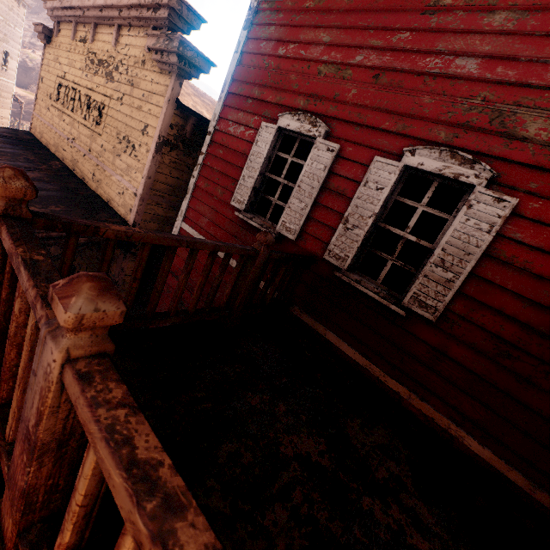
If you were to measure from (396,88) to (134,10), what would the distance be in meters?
6.72

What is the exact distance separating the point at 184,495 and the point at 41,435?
523 millimetres

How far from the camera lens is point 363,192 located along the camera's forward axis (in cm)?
337

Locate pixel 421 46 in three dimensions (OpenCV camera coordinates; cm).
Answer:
(164, -255, 307)

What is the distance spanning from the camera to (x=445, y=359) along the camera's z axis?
9.45 ft

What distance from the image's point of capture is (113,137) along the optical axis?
23.6 ft

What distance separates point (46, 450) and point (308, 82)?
4631 mm

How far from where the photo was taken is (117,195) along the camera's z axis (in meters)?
6.97

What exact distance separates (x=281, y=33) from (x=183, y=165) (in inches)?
138

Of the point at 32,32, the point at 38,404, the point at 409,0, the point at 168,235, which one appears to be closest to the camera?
the point at 38,404

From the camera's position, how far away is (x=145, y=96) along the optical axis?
6.28m

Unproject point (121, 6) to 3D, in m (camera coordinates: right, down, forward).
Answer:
(-3.64, -6.37, 6.53)

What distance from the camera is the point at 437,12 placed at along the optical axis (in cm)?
300

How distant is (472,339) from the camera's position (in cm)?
274

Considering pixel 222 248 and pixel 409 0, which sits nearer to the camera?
pixel 222 248

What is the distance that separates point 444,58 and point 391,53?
2.04 feet

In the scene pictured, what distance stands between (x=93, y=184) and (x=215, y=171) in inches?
197

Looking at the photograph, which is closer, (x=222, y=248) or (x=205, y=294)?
(x=222, y=248)

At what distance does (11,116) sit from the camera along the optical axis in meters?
31.5

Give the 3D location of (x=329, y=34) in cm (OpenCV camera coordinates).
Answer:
(74, -327, 374)

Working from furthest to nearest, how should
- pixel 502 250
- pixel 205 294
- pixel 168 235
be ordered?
pixel 205 294, pixel 502 250, pixel 168 235

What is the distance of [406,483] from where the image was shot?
211cm

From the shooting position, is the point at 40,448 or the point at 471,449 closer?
the point at 40,448
